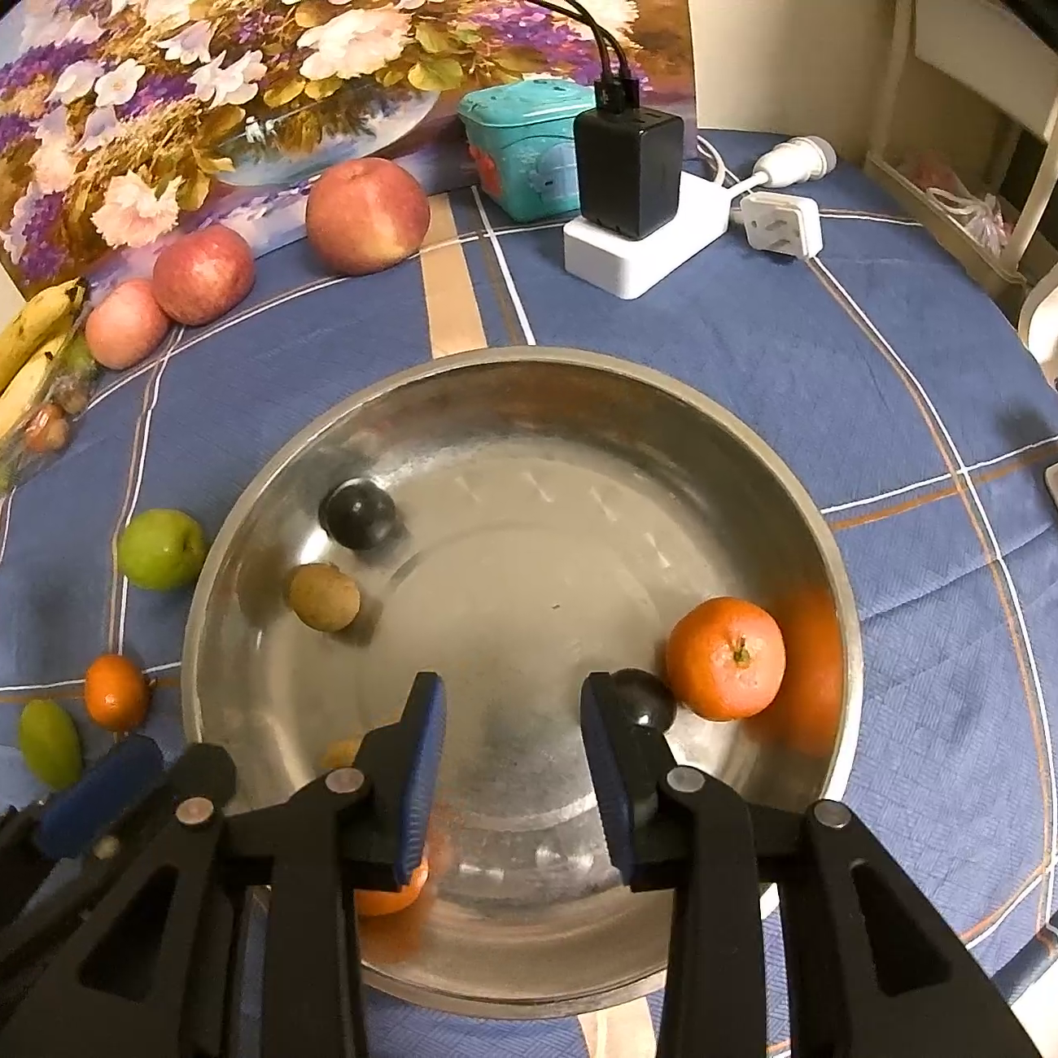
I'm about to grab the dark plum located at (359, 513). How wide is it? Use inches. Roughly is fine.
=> 1
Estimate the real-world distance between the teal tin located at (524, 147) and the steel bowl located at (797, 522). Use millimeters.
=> 246
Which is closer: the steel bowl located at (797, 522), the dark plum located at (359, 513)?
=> steel bowl
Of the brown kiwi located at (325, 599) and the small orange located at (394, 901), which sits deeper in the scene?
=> brown kiwi
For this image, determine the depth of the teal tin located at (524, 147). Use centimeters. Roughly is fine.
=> 21
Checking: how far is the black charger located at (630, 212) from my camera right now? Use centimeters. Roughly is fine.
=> 19
